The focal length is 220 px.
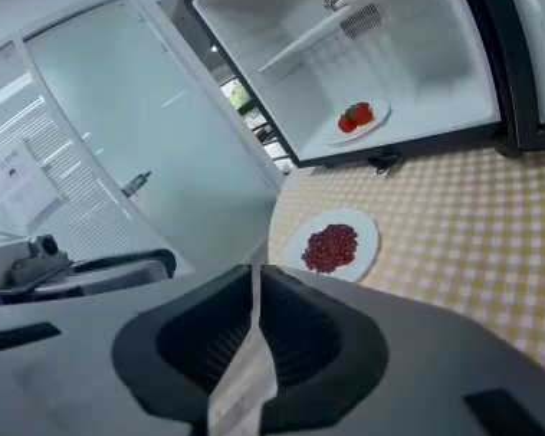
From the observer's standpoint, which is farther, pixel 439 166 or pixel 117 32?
pixel 117 32

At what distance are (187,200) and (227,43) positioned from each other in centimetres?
133.1

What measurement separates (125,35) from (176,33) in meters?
0.414

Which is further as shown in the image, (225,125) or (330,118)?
(225,125)

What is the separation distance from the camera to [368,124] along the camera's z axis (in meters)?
0.370

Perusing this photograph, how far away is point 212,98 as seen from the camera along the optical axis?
1512mm

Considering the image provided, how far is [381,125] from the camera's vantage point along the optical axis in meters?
0.357

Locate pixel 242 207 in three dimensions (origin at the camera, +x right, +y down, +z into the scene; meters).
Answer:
(-0.253, -0.081, 1.829)

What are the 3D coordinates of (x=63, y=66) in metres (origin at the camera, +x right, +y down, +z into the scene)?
(-1.401, -0.912, 0.832)

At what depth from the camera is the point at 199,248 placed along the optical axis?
63.84 inches

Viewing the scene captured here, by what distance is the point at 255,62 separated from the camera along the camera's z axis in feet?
1.241

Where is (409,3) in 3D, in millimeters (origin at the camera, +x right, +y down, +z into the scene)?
(280, -386, 250)

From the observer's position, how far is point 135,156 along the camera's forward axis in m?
1.261

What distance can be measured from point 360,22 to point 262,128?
172.6 centimetres

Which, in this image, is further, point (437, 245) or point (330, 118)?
point (330, 118)

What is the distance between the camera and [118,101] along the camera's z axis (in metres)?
1.125

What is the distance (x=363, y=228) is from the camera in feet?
1.044

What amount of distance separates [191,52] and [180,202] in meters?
1.227

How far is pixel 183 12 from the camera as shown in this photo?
56.02 inches

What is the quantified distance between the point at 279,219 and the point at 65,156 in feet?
4.610

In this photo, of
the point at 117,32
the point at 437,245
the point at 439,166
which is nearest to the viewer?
the point at 437,245

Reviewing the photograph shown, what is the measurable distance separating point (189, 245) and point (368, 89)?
1.500 metres

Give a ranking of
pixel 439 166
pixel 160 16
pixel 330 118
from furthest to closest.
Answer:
pixel 160 16 → pixel 330 118 → pixel 439 166
